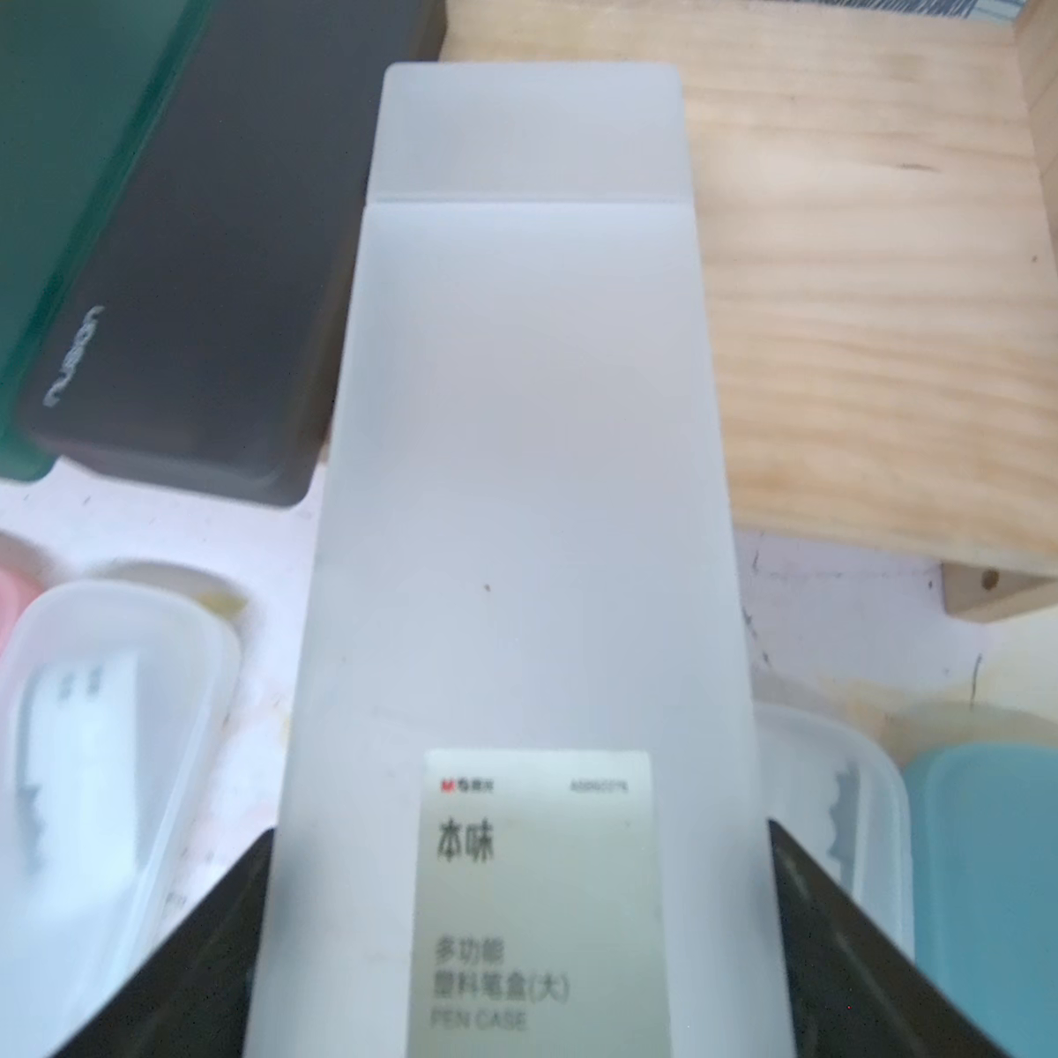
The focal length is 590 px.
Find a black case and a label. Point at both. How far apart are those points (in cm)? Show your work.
Black case: pixel (178, 387), depth ≈ 14.7 cm
Label: pixel (536, 957), depth ≈ 7.3 cm
Offset across the image ≈ 11.8 cm
Depth offset = 14.7 - 7.3 = 7.4 cm
Total distance = √(offset across the image² + depth offset²) = √(11.8² + 7.4²) = 13.9 cm
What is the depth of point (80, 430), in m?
0.143
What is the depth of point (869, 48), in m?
0.219
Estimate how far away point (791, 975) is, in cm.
8.2
